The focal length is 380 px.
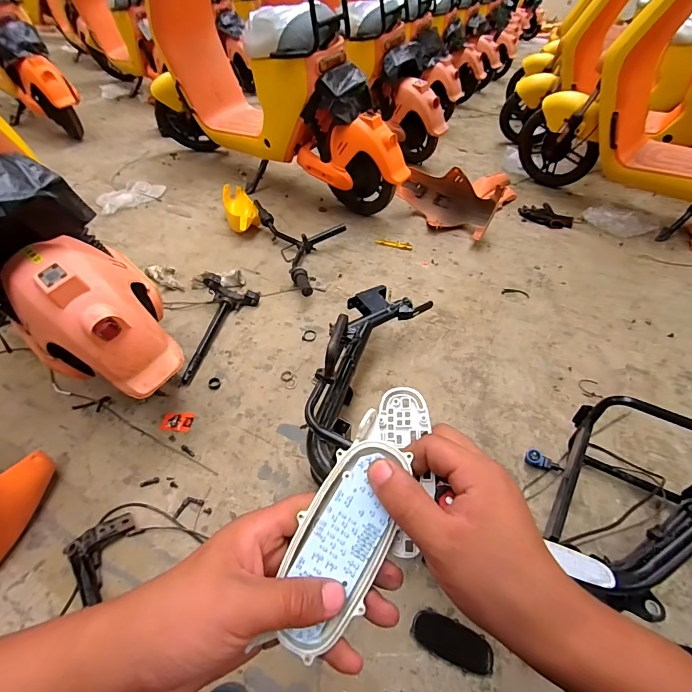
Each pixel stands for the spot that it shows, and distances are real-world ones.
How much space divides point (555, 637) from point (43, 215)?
0.869m

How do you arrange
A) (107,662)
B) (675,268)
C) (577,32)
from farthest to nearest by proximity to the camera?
(577,32)
(675,268)
(107,662)

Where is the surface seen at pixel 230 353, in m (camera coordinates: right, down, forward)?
(-0.327, 0.020, 1.075)

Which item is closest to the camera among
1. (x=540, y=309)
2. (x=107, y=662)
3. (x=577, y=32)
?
(x=107, y=662)

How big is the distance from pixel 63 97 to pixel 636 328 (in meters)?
2.916

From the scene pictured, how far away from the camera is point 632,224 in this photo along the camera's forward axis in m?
1.571

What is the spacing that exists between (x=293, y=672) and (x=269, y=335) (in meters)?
0.787

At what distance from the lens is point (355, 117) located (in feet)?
4.534

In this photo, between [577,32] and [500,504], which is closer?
[500,504]

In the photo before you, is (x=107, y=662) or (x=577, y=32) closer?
(x=107, y=662)

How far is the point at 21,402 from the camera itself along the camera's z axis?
0.926m

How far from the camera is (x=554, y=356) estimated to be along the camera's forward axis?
1.106 meters

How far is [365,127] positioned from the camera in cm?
138.5

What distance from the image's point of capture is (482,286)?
133.4 centimetres

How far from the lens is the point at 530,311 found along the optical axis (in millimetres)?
1256

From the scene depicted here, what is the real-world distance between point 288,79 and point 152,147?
4.247 feet

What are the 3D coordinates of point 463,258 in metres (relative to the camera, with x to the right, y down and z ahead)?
(0.454, -0.339, 1.461)

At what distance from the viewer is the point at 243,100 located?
75.00 inches

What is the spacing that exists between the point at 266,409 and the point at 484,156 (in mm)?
2061

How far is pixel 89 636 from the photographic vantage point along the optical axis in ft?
0.622

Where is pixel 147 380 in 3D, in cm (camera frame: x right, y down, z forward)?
(-37.9, 6.5, 72.5)

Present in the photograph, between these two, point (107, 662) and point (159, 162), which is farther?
point (159, 162)

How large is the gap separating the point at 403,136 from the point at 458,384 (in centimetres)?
155.8
